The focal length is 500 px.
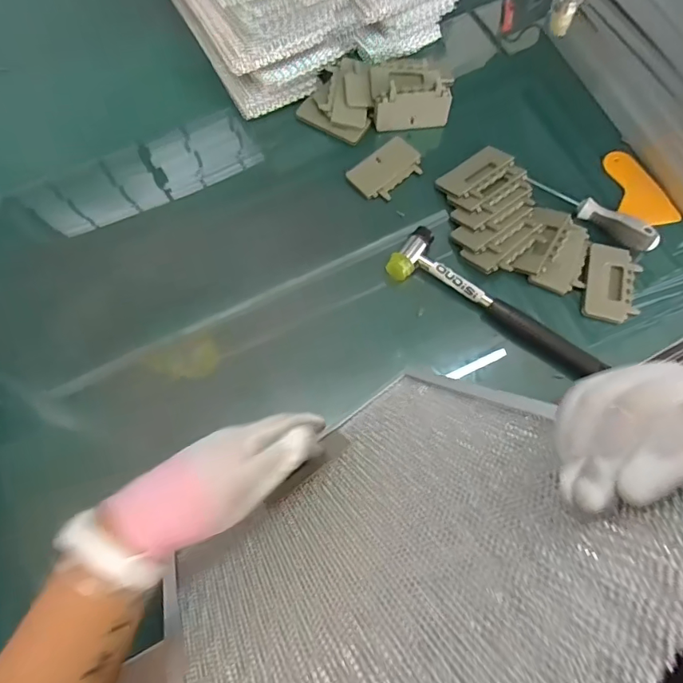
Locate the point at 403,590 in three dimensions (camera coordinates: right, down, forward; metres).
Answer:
(0.044, 0.177, 0.355)

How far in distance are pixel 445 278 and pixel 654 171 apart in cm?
29.6

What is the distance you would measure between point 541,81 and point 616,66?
0.371ft

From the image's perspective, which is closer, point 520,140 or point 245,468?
point 245,468

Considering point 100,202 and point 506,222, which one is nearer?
point 506,222

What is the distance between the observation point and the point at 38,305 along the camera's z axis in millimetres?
1008

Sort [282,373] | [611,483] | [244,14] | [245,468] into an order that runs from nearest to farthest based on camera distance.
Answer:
[611,483] → [245,468] → [244,14] → [282,373]

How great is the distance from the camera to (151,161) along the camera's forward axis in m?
1.177

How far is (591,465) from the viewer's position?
8.60 inches

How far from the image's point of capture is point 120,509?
306mm

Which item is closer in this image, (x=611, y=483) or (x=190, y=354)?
(x=611, y=483)

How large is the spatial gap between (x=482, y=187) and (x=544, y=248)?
9.6 cm

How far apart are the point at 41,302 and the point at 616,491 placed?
3.588 ft

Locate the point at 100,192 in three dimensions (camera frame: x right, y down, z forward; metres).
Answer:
(-0.545, -0.336, 1.122)

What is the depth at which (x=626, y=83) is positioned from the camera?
571 mm

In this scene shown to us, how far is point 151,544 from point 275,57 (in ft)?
1.666

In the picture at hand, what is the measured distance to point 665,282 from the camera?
641mm

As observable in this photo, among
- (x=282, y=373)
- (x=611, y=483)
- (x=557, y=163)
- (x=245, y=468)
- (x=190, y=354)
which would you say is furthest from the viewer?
(x=282, y=373)

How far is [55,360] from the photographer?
1048 millimetres

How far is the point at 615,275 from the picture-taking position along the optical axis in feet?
1.736

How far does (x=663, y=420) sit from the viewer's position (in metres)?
0.197

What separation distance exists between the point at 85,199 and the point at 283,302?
1.641 ft

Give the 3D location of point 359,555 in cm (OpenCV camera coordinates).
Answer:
(1.4, 16.5, 38.2)
